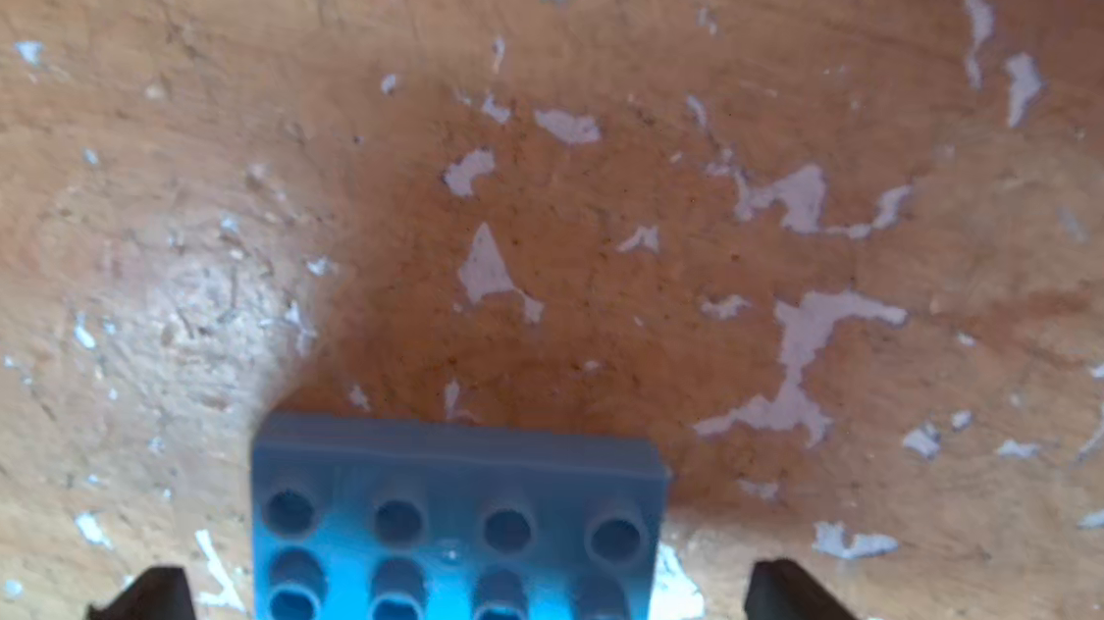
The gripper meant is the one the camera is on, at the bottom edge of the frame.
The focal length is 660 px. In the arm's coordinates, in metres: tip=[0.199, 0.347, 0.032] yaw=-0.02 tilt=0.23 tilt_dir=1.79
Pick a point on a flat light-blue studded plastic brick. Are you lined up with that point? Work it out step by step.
Flat light-blue studded plastic brick: pixel (448, 536)
Where the gripper would land: (474, 585)
Gap right in the image: about -0.003 m
Gap up in the image: about 0.006 m
Image right, in the arm's axes = (cos(yaw), sin(yaw)) = (cos(-0.02), sin(-0.02)) = (1.000, -0.020)
Image up, in the arm's axes = (-sin(yaw), cos(yaw)) = (0.020, 1.000)
Move = gap right * image right + gap up * image up = -0.003 * (1.000, -0.020) + 0.006 * (0.020, 1.000) = (-0.003, 0.006) m
Target = tip + move = (0.199, 0.347) + (-0.003, 0.006) = (0.196, 0.353) m
Length of the move = sqrt((-0.003)^2 + 0.006^2) = 0.007 m
Lined up (within 0.02 m)? 0.007 < 0.02, so yes
